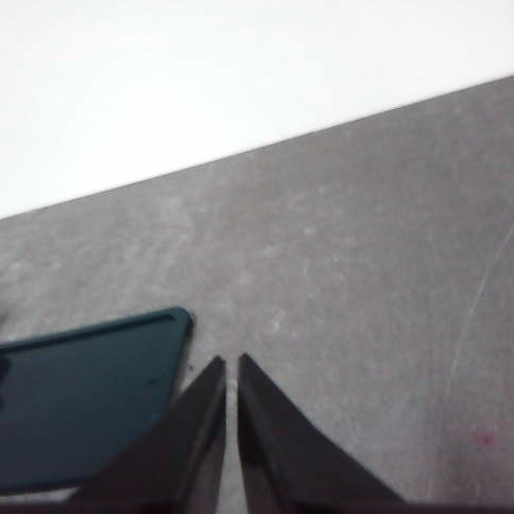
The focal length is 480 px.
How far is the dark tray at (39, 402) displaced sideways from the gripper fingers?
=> That's 0.157 meters left.
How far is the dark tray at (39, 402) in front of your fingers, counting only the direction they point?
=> Approx. 0.225 meters.
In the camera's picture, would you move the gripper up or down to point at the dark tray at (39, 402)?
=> Down, toward the dark tray at (39, 402).
